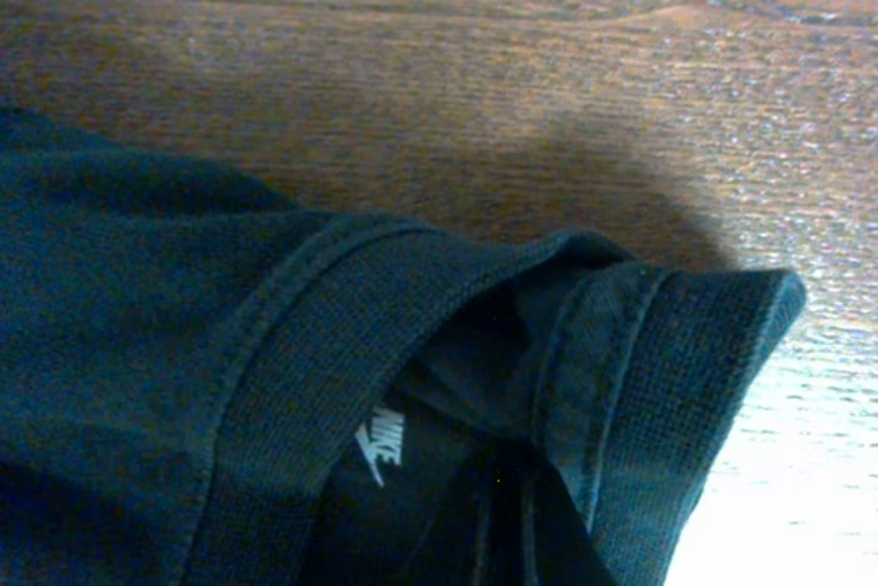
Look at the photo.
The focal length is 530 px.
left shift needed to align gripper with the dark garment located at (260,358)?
Yes.

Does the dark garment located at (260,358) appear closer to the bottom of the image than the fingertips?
No.

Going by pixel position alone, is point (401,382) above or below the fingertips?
Above.

